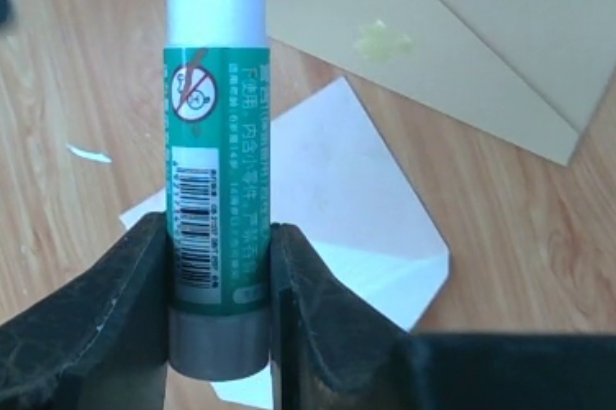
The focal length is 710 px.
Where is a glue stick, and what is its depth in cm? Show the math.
Pixel: (218, 46)
Endpoints: (167, 164), (269, 163)
Size in the image = sqrt((269 - 167)^2 + (164 - 163)^2) = 102 px
Real size: about 1.8 cm
Distance = focal length * real size / size in the image = 710 * 1.8 / 102 = 12.5 cm
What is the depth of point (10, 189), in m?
0.461
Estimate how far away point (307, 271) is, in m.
0.112
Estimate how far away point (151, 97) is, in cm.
43.3
